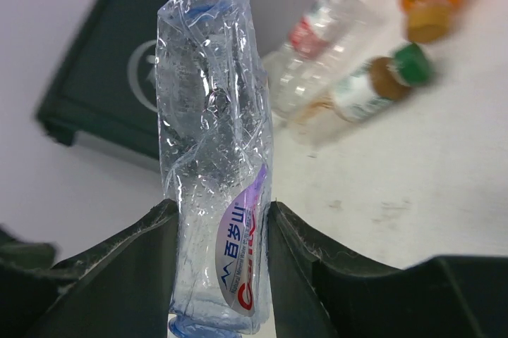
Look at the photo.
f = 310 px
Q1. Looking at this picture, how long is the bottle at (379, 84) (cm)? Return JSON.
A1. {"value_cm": 15.8}

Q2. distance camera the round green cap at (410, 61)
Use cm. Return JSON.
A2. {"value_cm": 29.0}

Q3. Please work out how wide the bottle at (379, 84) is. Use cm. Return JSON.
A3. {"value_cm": 5.2}

